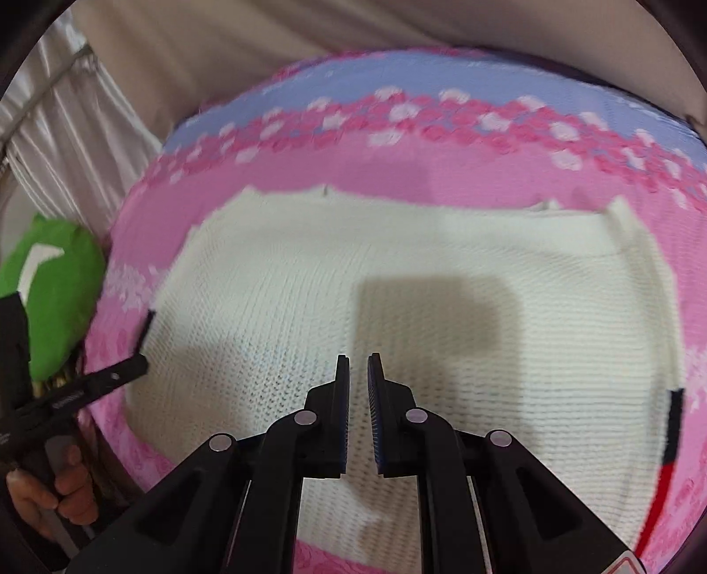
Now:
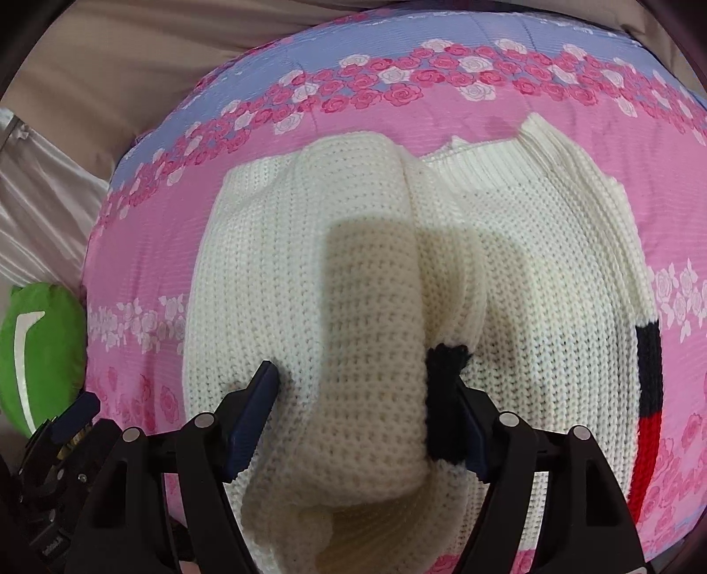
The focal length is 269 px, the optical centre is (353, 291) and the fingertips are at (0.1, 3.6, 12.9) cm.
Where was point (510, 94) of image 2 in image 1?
[592, 169]
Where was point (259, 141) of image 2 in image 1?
[352, 147]
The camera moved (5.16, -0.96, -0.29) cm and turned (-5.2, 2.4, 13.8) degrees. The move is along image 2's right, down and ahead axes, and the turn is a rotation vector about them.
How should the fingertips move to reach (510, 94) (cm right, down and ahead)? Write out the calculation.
Same point in image 1: (592, 169)
Lens distortion: too large to triangulate
Estimated depth ≈ 16.8 cm
Right of the camera ≈ 14.7 cm
Down from the camera ≈ -18.6 cm
From the fingertips = (right, down, depth) − fingertips = (14.7, -18.6, 16.8) − (0.1, 3.6, 12.9) = (14.6, -22.2, 3.9) cm
Is that point where the fingertips would close? no
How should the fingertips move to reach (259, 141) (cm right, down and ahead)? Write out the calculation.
Same point in image 1: (352, 147)
Lens distortion: too large to triangulate
Estimated depth ≈ 25.3 cm
Right of the camera ≈ -10.5 cm
Down from the camera ≈ -16.8 cm
From the fingertips = (right, down, depth) − fingertips = (-10.5, -16.8, 25.3) − (0.1, 3.6, 12.9) = (-10.6, -20.4, 12.4) cm
Is that point where the fingertips would close? no
